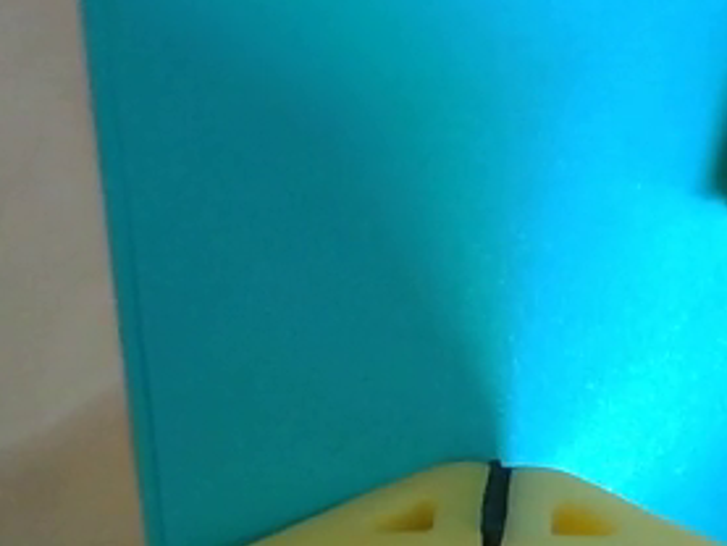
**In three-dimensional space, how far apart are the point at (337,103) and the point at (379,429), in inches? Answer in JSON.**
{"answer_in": 1.1}

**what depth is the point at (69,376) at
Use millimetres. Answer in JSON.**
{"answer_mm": 64}

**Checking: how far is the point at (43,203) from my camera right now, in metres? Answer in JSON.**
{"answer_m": 0.057}

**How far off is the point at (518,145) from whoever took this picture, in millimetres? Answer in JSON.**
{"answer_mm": 78}

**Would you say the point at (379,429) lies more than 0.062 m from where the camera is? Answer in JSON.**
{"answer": true}

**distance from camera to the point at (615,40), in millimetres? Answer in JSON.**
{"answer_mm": 79}

